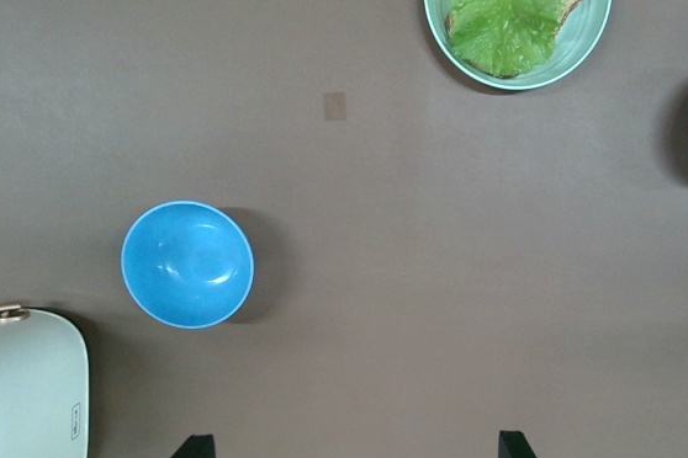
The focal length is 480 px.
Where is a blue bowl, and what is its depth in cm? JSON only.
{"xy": [186, 259], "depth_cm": 53.5}
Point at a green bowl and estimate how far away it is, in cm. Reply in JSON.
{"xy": [581, 31], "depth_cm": 50.7}
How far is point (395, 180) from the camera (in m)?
0.537
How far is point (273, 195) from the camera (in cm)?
53.4
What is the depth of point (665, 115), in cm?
53.8
